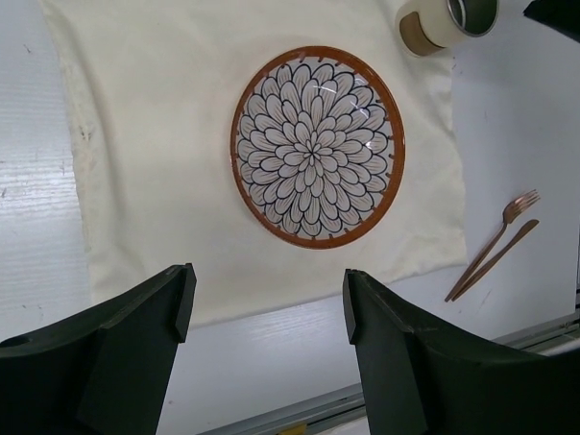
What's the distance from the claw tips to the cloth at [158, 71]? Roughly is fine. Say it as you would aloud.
two hundred seventy-nine millimetres
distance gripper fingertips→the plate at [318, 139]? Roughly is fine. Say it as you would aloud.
two hundred ninety-three millimetres
